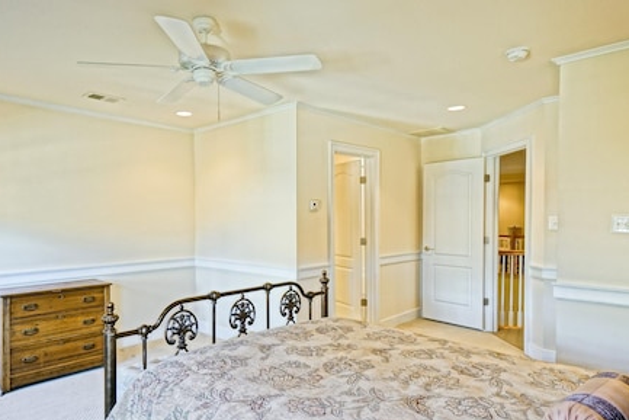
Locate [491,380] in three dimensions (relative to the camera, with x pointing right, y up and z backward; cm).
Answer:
(68, -67, -167)

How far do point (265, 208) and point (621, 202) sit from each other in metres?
2.68

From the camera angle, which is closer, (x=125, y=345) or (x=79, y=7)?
(x=79, y=7)

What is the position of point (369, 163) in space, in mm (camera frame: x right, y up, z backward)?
(613, 534, -4939)

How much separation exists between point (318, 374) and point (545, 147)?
11.0 feet

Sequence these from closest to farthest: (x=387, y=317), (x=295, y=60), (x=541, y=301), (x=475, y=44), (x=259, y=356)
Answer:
(x=259, y=356), (x=295, y=60), (x=475, y=44), (x=541, y=301), (x=387, y=317)

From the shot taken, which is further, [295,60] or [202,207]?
[202,207]

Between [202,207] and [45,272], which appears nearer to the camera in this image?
[45,272]

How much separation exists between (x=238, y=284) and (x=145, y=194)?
143 centimetres

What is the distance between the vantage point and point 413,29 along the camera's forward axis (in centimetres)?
245

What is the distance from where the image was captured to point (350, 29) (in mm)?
2403

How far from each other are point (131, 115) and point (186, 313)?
287 cm

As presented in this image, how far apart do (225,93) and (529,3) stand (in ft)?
7.16

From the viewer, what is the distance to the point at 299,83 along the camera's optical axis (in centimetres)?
328

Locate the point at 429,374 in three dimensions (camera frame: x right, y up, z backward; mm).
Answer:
(458, -675, -1711)

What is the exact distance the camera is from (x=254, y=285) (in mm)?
4085

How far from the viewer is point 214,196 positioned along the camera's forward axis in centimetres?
455

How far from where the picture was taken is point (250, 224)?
165 inches

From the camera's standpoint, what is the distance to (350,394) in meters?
1.48

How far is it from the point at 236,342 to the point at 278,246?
1927 millimetres

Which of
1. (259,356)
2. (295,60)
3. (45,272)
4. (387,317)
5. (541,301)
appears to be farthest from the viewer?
(387,317)

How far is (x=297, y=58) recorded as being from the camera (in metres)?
2.14

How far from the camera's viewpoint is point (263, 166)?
4.07m
